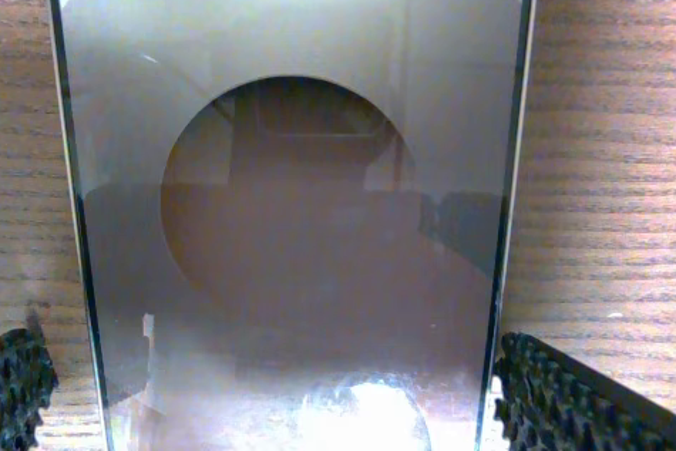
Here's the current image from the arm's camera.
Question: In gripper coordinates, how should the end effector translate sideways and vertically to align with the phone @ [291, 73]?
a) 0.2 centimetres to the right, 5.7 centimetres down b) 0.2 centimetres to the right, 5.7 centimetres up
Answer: b) 0.2 centimetres to the right, 5.7 centimetres up

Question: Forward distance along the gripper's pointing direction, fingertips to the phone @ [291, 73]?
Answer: 0.6 centimetres.

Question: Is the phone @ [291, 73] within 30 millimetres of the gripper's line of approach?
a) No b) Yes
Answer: a) No

